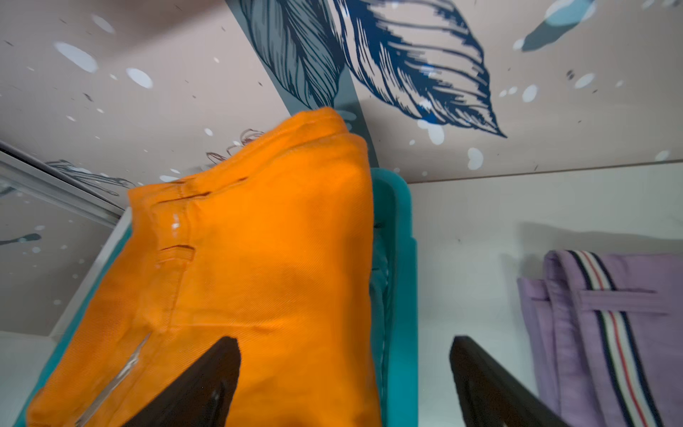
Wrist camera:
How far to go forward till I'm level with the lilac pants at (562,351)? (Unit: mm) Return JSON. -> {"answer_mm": 53}
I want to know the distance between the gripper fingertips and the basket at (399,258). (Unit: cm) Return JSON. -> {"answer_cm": 9.4}
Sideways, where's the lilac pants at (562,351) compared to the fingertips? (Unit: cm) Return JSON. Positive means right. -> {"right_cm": 16.1}
